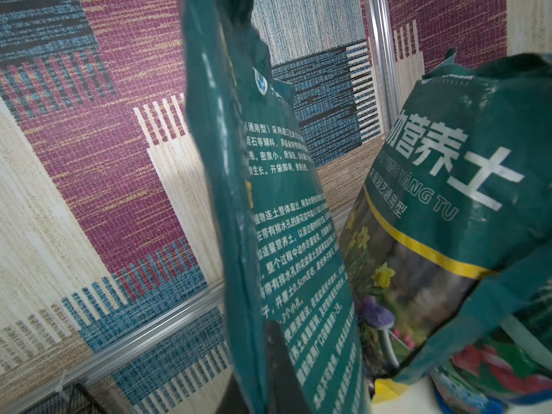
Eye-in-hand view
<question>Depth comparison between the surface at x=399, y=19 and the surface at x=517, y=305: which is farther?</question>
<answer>the surface at x=399, y=19</answer>
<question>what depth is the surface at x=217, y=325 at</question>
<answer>0.486 m</answer>
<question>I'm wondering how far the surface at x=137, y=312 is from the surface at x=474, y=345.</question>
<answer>0.455 m</answer>
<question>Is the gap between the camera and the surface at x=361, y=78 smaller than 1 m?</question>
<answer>yes</answer>
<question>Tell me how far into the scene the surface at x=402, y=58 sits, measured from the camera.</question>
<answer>0.529 m</answer>
